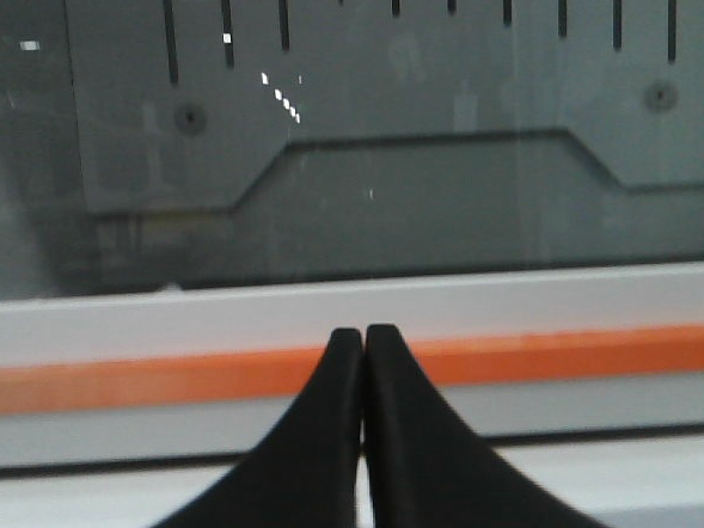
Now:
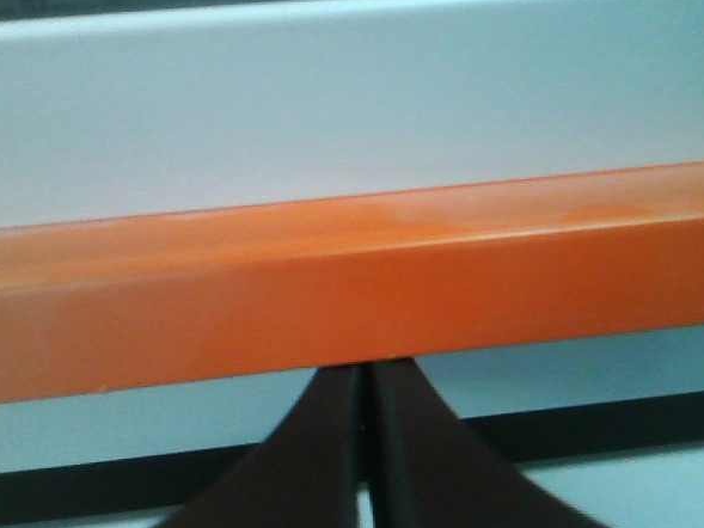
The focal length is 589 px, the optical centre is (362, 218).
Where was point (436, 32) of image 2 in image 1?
[424, 278]
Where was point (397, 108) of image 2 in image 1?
[412, 300]
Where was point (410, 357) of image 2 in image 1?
on the gripper
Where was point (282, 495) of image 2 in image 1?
on the gripper
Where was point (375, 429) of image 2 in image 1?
on the gripper
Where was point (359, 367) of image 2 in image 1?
on the gripper
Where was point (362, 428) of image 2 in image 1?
on the gripper
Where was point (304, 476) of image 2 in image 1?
on the gripper
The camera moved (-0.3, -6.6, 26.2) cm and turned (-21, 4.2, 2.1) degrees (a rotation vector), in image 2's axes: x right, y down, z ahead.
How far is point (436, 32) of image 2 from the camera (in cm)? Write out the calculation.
Same point in image 1: (424, 278)
Lens distortion: small
Corrected for the turn = (424, 278) rotated by (21, -4.2, -2.1) degrees = (380, 57)
Disparity in x = 380 - 436 = -56 px
Pixels from centre = 380 - 362 = 18 px
Depth = (focal length × move right - pixels from centre × move ahead) / disparity = (589 × (-0.3) - 18 × 26.2) / (-56) = (-176.7 - 471.6) / (-56) = -648.3 / (-56) = 11.6 cm
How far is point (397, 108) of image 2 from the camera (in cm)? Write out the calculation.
Same point in image 1: (412, 300)
Lens distortion: small
Corrected for the turn = (412, 300) rotated by (21, -4.2, -2.1) degrees = (368, 80)
Disparity in x = 368 - 397 = -29 px
Pixels from centre = 368 - 362 = 6 px
Depth = (focal length × move right - pixels from centre × move ahead) / disparity = (589 × (-0.3) - 6 × 26.2) / (-29) = (-176.7 - 157.2) / (-29) = -333.9 / (-29) = 11.5 cm
